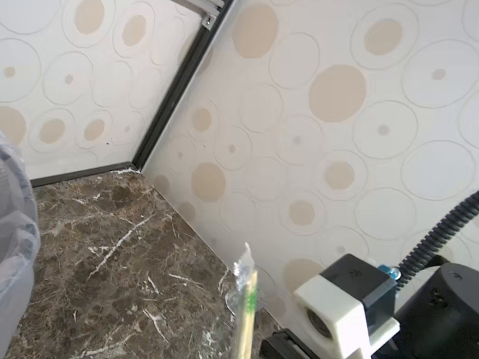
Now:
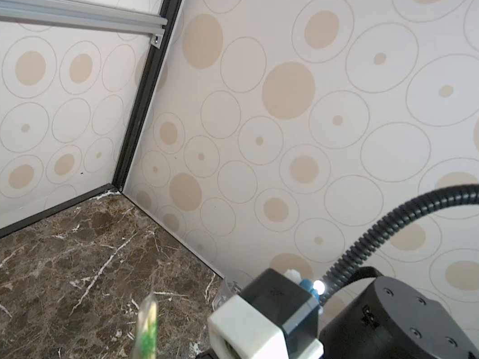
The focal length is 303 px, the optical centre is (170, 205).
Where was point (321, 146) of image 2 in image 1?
[362, 154]
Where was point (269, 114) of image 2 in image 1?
[312, 114]
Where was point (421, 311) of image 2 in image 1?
moved
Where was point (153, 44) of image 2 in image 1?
[204, 25]
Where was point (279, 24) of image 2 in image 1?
[340, 24]
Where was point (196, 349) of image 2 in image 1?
[209, 338]
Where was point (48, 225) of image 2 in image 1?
[69, 188]
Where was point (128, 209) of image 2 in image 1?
[148, 189]
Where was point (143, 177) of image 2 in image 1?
[165, 161]
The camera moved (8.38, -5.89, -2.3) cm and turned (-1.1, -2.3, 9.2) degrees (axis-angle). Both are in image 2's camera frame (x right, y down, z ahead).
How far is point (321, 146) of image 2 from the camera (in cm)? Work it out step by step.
In image 1: (362, 154)
Lens distortion: small
With the camera's turn undone = (362, 154) rotated by (1.1, 2.3, -9.2) degrees = (369, 115)
Disparity in x = 369 - 321 = 48 px
Pixels from centre = 369 - 170 = 199 px
Depth = (focal length * move right - pixels from centre * move ahead) / disparity = (303 * 8.38 - 199 * (-2.3)) / 48 = (2539.14 - (-457.7)) / 48 = 2996.84 / 48 = 62.4 cm
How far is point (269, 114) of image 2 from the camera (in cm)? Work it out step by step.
In image 1: (312, 114)
Lens distortion: small, but non-square pixels can throw off triangulation
Estimated depth ~ 66.3 cm
